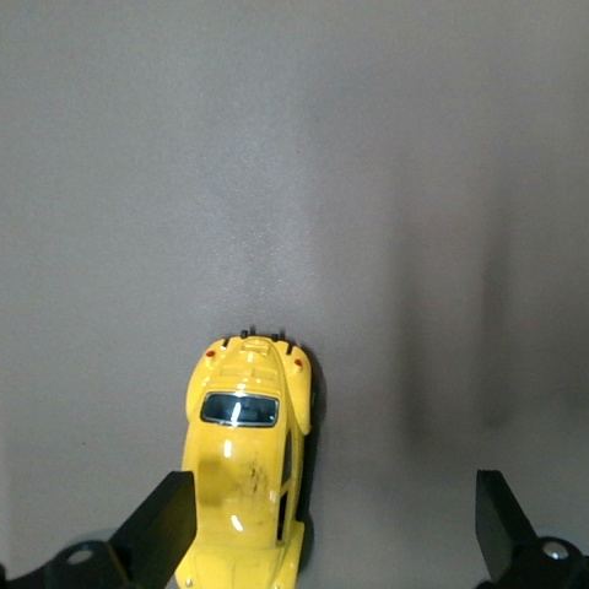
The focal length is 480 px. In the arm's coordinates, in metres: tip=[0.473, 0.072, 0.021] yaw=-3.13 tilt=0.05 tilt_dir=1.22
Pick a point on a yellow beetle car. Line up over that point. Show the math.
Yellow beetle car: pixel (249, 385)
Going straight down, the gripper lands at: (342, 442)
Offset right in the picture: about -0.029 m
Offset up in the picture: about 0.033 m
Picture right, in the arm's axes = (cos(yaw), sin(yaw)) = (cos(-3.13), sin(-3.13)) = (-1.000, -0.012)
Picture up, in the arm's axes = (-sin(yaw), cos(yaw)) = (0.012, -1.000)
Move = offset right * picture right + offset up * picture up = -0.029 * (-1.000, -0.012) + 0.033 * (0.012, -1.000) = (0.029, -0.033) m
New position = tip + move = (0.473, 0.072) + (0.029, -0.033) = (0.502, 0.039) m
Distance to move = sqrt(0.029^2 + (-0.033)^2) = 0.044 m
Lined up to begin with (within 0.02 m)? 0.044 >= 0.02, so no
